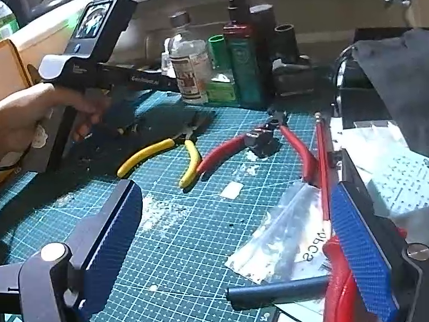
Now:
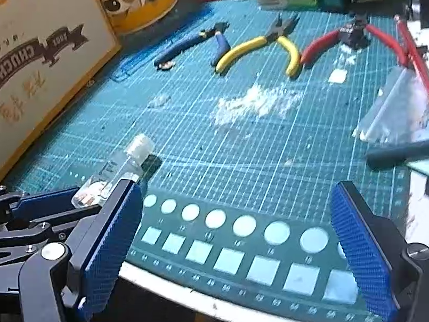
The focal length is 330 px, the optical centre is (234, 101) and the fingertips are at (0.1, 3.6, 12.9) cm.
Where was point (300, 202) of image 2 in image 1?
out of view
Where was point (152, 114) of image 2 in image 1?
[55, 214]
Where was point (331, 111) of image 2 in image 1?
[212, 233]
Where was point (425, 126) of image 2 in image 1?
[311, 258]
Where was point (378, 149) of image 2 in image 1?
[246, 285]
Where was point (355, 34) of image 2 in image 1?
[261, 139]
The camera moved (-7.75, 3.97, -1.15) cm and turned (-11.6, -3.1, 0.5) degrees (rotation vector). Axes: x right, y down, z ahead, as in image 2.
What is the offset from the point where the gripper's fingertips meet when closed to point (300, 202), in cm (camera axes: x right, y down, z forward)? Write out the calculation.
Same point in image 1: out of view, so can't triangulate
Depth ≈ 19.2 cm
Right of the camera ≈ 4.0 cm
Down from the camera ≈ 6.1 cm
Offset = (right, down, depth) − fingertips = (4.0, 6.1, 19.2) − (0.1, 3.6, 12.9) = (3.9, 2.5, 6.3) cm
Would the fingertips close on that exact spot? no
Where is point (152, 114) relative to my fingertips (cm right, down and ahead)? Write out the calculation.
Same point in image 1: (55, 214)
Lens distortion: too large to triangulate
Depth ≈ 30.3 cm
Right of the camera ≈ -7.8 cm
Down from the camera ≈ 1.2 cm
Offset = (right, down, depth) − fingertips = (-7.8, 1.2, 30.3) − (0.1, 3.6, 12.9) = (-7.9, -2.4, 17.4) cm
Would the fingertips close on that exact spot? no
